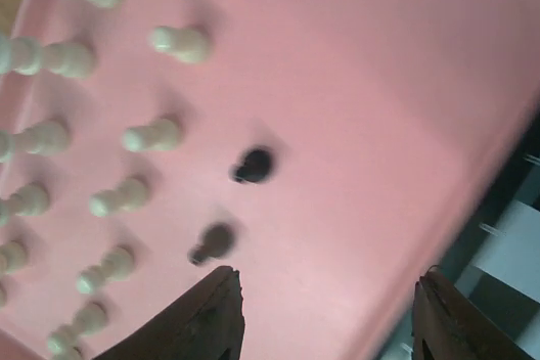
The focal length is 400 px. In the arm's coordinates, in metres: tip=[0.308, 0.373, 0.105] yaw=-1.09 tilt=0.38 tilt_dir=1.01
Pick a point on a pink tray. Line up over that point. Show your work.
Pink tray: at (393, 38)
Where the gripper would land: (370, 202)
Error right in the picture ≈ 0.009 m
Error up in the picture ≈ 0.071 m
Picture right, in the arm's axes = (cos(yaw), sin(yaw)) = (cos(-1.09), sin(-1.09)) = (0.462, -0.887)
Picture up, in the arm's axes = (-sin(yaw), cos(yaw)) = (0.887, 0.462)
Move = error right × picture right + error up × picture up = 0.009 × (0.462, -0.887) + 0.071 × (0.887, 0.462) = (0.067, 0.025) m
New position = tip + move = (0.308, 0.373) + (0.067, 0.025) = (0.375, 0.398) m
Distance to move = √(0.067² + 0.025²) = 0.072 m
Lined up to begin with (within 0.02 m)? 0.072 ≥ 0.02, so no
